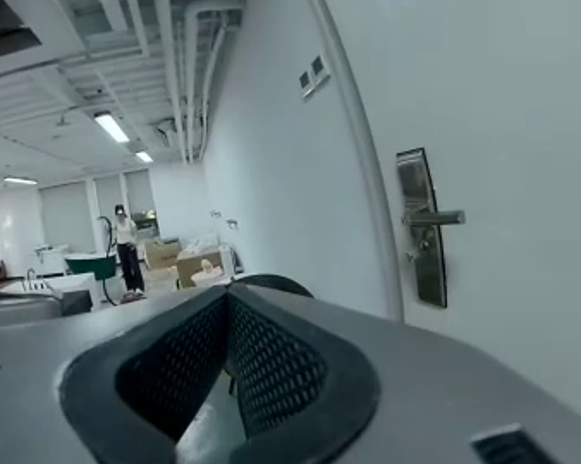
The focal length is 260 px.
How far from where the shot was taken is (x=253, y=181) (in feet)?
6.516

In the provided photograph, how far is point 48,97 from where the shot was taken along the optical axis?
1615 mm

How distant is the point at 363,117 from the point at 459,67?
0.334 m

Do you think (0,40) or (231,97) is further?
(231,97)

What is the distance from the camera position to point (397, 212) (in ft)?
1.980

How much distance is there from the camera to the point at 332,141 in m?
0.880

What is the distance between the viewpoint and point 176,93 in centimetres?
209.5

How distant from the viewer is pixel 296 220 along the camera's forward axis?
4.567 feet

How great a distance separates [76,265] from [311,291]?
4.648 m

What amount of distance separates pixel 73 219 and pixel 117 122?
7.771 feet

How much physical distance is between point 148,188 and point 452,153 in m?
4.853

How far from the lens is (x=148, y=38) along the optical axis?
135.3 cm

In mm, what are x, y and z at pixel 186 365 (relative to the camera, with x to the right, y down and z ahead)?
(-35, 50, 88)

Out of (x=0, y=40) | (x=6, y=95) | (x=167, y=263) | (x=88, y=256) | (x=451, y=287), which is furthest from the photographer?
(x=167, y=263)

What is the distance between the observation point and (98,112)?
216.1cm

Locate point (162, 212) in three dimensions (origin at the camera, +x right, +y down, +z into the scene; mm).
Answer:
(-2326, -285, 4395)

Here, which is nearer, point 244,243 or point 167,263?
point 244,243

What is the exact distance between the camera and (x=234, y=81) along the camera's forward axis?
1.744 metres

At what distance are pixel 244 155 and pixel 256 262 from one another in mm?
1079

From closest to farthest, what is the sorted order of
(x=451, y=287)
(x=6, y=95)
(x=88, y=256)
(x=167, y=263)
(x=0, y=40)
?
1. (x=451, y=287)
2. (x=0, y=40)
3. (x=6, y=95)
4. (x=88, y=256)
5. (x=167, y=263)

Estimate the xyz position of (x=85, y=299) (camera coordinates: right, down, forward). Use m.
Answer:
(-1.579, 0.647, 1.715)

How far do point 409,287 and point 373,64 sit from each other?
20.34 inches

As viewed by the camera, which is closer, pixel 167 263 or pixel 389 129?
pixel 389 129
